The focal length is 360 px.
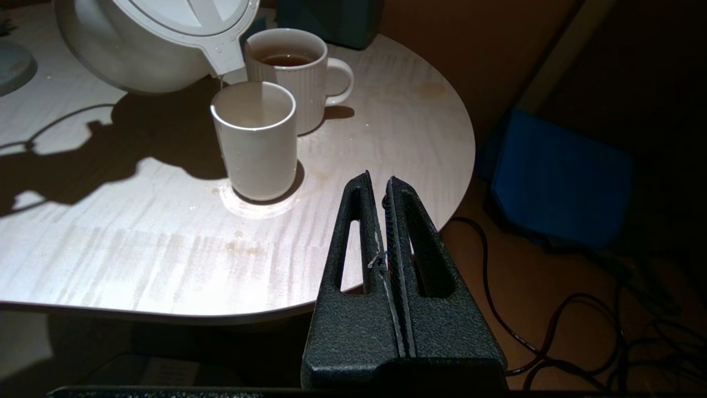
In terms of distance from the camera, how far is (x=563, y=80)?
0.713 meters

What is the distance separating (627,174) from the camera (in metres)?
0.779

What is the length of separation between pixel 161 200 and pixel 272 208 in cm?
11.4

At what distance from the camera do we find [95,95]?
0.465 meters

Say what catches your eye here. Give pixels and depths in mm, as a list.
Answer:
- ribbed white mug (295, 77): 373 mm
- kettle (149, 41): 240 mm
- blue cushion (557, 176): 764 mm
- pale wood-grain table (138, 237): 333 mm
- cup (254, 141): 303 mm

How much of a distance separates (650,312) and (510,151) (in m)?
0.404

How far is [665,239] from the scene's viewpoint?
751 millimetres

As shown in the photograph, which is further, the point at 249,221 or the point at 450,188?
the point at 450,188

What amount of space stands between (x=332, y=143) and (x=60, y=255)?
29.6cm

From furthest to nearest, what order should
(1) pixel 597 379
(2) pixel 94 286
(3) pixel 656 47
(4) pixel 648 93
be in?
(4) pixel 648 93 > (3) pixel 656 47 > (1) pixel 597 379 > (2) pixel 94 286

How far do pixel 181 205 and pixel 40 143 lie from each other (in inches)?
7.83

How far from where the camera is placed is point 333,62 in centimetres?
41.9

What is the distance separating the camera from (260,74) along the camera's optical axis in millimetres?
376

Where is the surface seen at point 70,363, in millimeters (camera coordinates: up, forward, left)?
(-289, 622, 505)

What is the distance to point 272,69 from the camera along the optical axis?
0.368m

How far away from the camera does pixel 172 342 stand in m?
0.670

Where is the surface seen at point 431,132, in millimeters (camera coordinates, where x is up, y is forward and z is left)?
(92, 480, -102)
